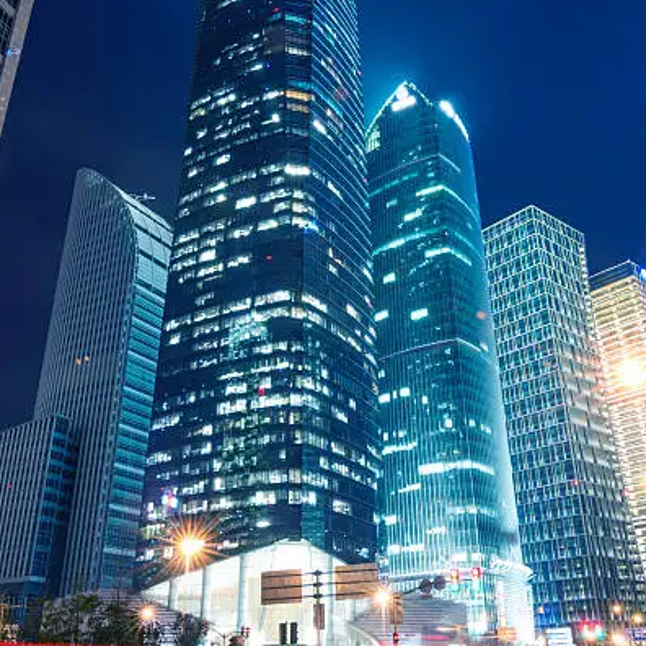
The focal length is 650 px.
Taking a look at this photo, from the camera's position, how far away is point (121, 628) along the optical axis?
63.1m

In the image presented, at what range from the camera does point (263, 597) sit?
48843mm

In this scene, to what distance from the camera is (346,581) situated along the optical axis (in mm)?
41734

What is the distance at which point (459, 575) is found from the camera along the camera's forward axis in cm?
4555

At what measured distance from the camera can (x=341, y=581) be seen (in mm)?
42389

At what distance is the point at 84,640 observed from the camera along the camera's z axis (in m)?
67.0
